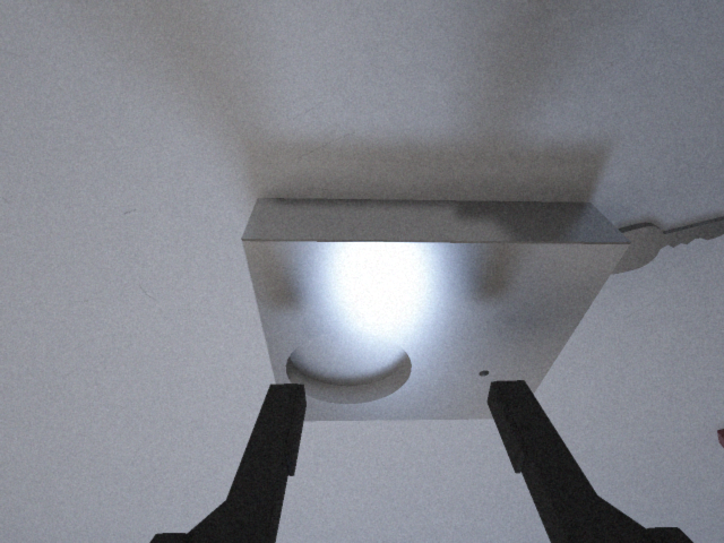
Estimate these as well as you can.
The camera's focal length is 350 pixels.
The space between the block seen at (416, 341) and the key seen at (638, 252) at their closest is 1.2 cm.
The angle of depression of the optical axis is 49 deg.
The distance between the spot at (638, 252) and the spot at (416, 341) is 9.5 cm.
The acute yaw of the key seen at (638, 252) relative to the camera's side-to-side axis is 18 deg.
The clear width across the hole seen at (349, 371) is 5.3 cm.
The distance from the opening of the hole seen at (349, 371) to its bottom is 0.9 cm.
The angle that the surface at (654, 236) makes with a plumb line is 90 deg.
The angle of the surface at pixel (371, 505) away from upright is 90 deg.
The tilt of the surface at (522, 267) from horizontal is 0 deg.
